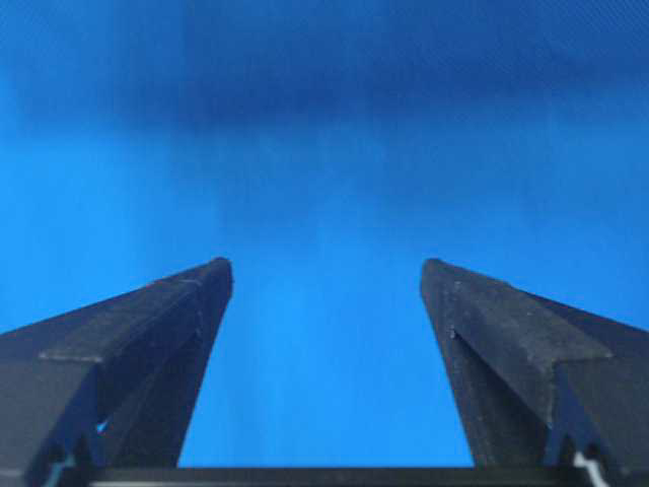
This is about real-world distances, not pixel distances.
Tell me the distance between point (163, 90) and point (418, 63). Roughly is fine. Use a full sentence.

The direct distance between point (163, 90) and point (418, 63) works out to 8cm.

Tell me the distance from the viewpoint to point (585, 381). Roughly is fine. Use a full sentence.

Point (585, 381) lies at roughly 8cm from the camera.

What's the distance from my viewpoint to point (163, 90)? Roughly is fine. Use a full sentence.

Looking through the camera, point (163, 90) is about 20cm away.

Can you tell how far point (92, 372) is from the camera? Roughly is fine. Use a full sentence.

The depth of point (92, 372) is 9cm.

